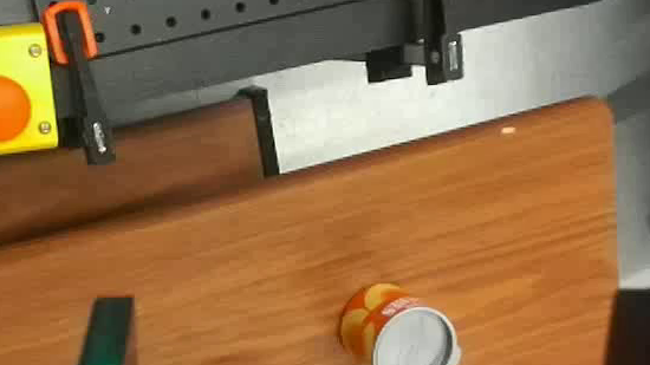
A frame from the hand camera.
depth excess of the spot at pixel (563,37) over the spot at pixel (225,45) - 101.5 cm
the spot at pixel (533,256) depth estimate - 72.1 cm
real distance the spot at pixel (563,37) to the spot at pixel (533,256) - 99.9 cm
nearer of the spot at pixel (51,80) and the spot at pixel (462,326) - the spot at pixel (51,80)
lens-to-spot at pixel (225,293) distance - 61.6 cm
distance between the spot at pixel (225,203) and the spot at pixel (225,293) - 6.5 cm
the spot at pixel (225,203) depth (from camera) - 60.7 cm
